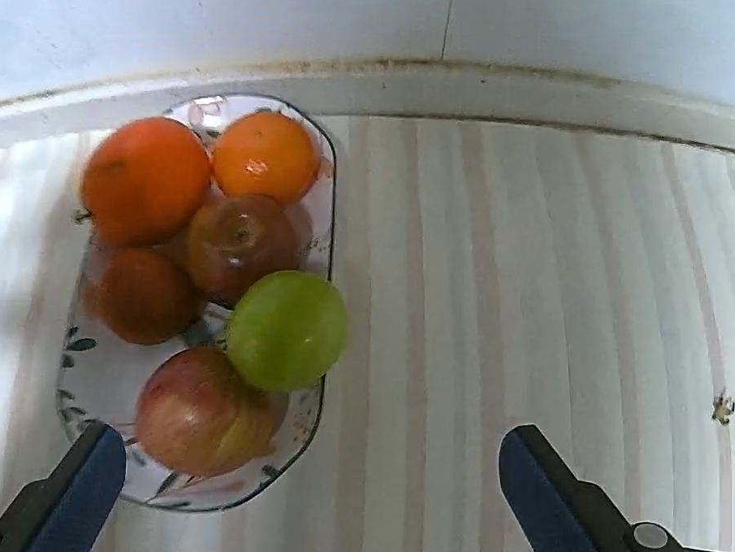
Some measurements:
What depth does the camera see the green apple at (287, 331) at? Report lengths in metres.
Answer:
0.227
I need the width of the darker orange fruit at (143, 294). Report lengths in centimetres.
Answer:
6.2
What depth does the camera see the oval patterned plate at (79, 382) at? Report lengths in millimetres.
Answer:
277
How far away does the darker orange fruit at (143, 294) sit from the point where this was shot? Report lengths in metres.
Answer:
0.260
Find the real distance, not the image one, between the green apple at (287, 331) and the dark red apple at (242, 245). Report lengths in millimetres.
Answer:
56
